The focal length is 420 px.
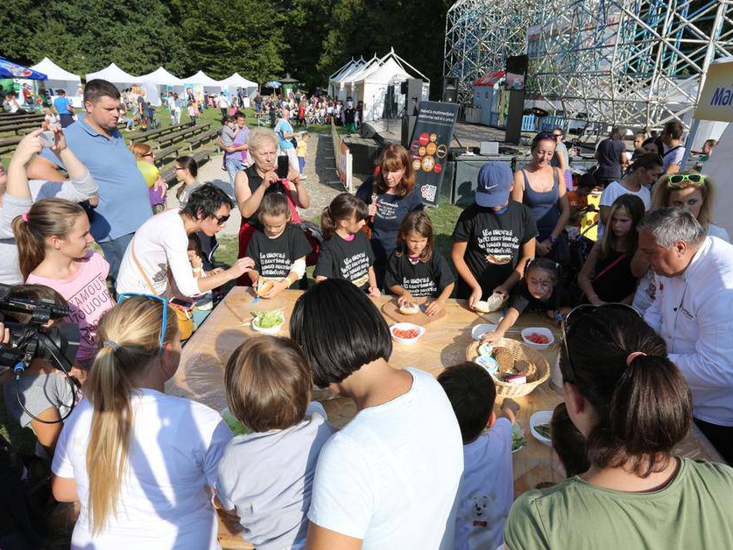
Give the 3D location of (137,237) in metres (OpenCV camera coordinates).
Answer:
(-1.78, -0.29, 3.18)

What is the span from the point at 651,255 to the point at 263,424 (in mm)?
2315

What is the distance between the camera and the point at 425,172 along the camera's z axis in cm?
960

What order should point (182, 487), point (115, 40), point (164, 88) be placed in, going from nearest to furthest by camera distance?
point (182, 487) → point (164, 88) → point (115, 40)

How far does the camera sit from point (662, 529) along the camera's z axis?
109 centimetres

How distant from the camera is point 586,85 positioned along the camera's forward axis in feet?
61.3

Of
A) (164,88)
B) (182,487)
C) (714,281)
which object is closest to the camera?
(182,487)

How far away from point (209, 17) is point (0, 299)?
5523 cm

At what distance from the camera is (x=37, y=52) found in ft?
133

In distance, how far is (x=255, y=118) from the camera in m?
32.2

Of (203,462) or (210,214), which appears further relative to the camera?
(210,214)

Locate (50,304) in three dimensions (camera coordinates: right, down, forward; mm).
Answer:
(-1536, 142, 1981)

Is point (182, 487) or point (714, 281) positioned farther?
point (714, 281)

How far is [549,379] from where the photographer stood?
2608 millimetres

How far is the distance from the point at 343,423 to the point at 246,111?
3955 cm

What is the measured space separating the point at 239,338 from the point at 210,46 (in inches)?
2129

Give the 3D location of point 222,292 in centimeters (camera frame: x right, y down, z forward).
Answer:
(-173, 21, 495)

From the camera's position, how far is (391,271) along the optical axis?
3.89m

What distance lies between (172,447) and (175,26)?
59880 millimetres

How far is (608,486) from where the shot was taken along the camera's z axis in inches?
45.9

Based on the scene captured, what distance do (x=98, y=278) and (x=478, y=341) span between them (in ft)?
8.89

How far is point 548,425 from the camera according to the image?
2.23 m

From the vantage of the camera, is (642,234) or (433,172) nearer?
(642,234)
